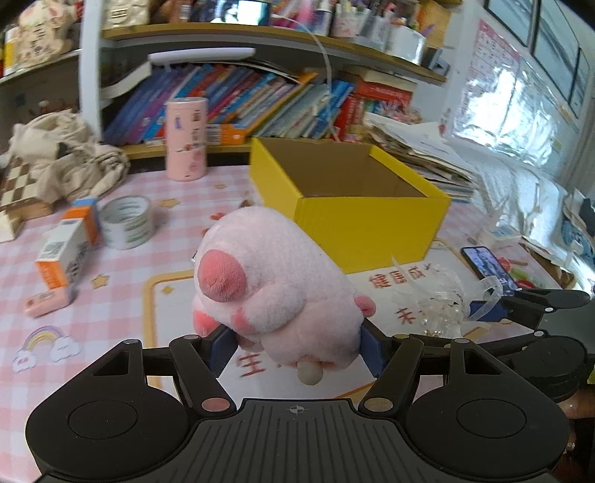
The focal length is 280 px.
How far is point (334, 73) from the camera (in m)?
0.690
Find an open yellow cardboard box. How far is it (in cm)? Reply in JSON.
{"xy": [372, 219], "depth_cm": 32.0}
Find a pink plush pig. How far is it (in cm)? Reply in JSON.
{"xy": [275, 282], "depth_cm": 11.6}
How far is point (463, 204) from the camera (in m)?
0.684
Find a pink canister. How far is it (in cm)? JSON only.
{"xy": [186, 139], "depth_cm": 46.1}
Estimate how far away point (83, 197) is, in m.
0.398
